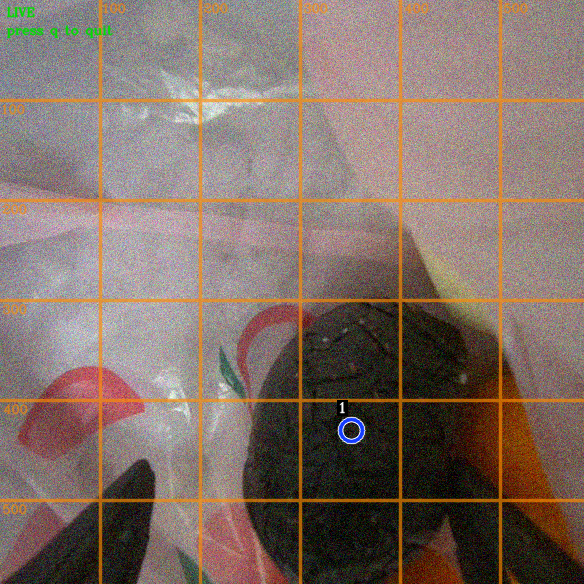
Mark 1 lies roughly 1.1 inches from the fingertips.
